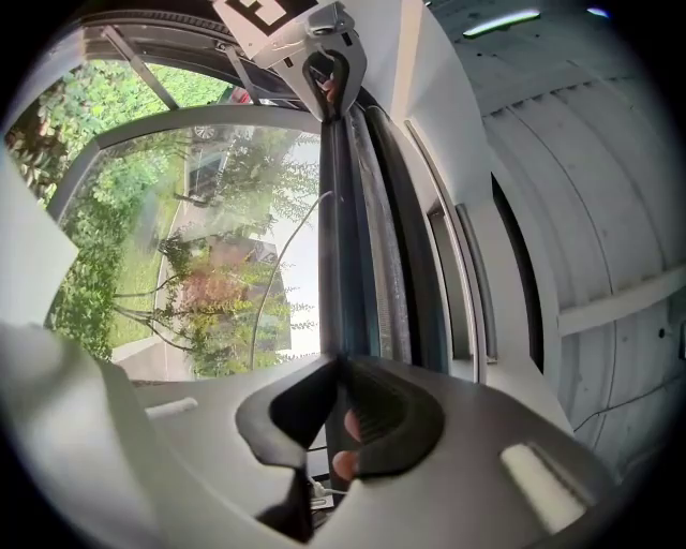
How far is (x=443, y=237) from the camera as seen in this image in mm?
767

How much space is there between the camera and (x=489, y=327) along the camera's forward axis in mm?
521

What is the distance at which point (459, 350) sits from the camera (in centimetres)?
63.1

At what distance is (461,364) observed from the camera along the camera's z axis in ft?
1.85

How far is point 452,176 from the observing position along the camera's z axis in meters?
0.51

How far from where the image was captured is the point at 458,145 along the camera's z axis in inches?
14.70

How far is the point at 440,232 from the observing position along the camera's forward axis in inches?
30.76

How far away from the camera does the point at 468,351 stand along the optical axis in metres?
0.59

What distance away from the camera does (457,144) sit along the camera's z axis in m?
0.37
